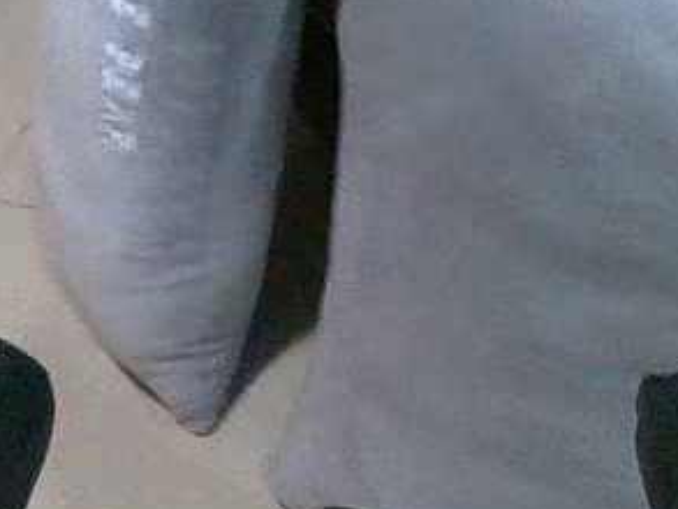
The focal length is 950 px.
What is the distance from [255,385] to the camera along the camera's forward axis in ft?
2.336

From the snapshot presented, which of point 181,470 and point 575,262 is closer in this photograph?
point 575,262

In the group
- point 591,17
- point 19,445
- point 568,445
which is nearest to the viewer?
point 19,445

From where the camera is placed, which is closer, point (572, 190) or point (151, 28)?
point (572, 190)

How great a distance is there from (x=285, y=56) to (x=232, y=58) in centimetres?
3.3

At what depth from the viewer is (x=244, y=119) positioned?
54.3 cm

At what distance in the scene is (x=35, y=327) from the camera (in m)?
0.770

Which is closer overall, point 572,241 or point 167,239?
point 572,241

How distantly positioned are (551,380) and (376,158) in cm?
13.1

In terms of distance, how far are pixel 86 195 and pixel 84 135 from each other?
0.044 meters

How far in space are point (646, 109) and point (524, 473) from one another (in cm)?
19.2

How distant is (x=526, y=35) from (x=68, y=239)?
369 mm

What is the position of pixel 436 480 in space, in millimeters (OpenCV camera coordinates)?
(52, 120, 499)

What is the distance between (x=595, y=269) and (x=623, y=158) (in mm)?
48

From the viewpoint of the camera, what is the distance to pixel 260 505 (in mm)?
654

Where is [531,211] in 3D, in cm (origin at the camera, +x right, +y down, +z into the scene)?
(7.8, -1.7, 39.5)

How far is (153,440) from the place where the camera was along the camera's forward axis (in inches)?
27.28

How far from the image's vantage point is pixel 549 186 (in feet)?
1.263

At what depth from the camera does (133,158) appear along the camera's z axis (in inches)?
21.71

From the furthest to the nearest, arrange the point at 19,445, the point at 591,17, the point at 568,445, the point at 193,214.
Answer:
1. the point at 193,214
2. the point at 568,445
3. the point at 591,17
4. the point at 19,445

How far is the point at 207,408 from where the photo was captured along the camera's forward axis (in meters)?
0.682

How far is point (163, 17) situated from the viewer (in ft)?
1.634

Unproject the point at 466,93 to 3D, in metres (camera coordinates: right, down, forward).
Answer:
(0.053, -0.066, 0.402)
